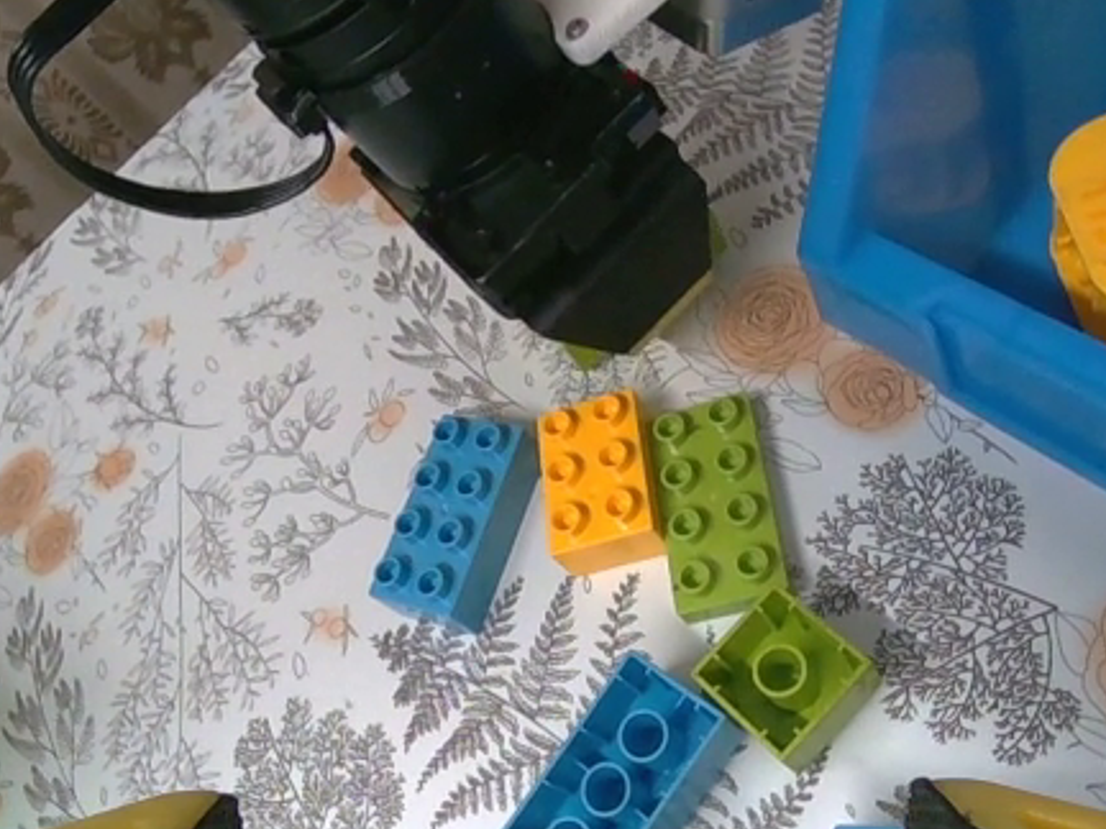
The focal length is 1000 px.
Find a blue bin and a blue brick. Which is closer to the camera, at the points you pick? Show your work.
Blue bin: at (940, 275), depth ≈ 23.3 cm
Blue brick: at (449, 510), depth ≈ 30.8 cm
Depths: 23.3 < 30.8
Closer to the camera: blue bin
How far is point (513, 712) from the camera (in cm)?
29.0
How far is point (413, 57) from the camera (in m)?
0.21
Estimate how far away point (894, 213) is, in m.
0.25
